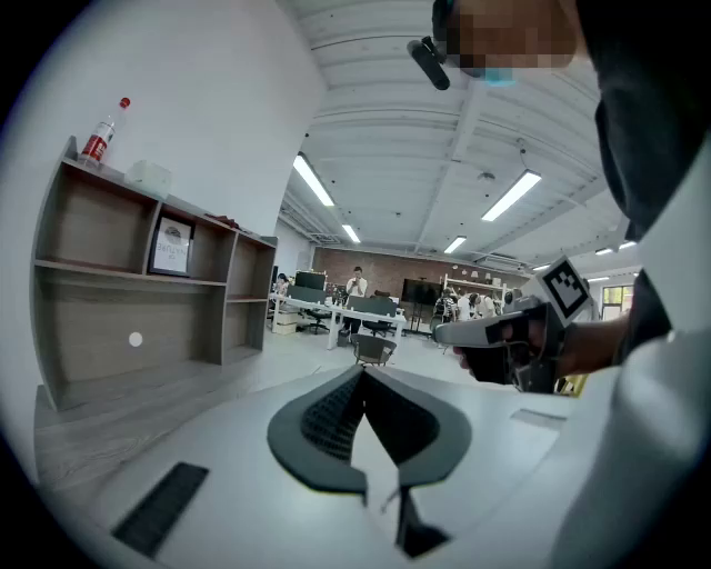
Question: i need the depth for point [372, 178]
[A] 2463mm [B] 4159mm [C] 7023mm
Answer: A

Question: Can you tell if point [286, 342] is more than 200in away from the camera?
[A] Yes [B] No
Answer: B

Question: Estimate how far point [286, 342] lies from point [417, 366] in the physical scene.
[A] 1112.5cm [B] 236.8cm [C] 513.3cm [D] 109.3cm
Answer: B

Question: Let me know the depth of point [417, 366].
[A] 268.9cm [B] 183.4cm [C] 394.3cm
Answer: A

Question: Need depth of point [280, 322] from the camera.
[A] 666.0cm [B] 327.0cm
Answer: B

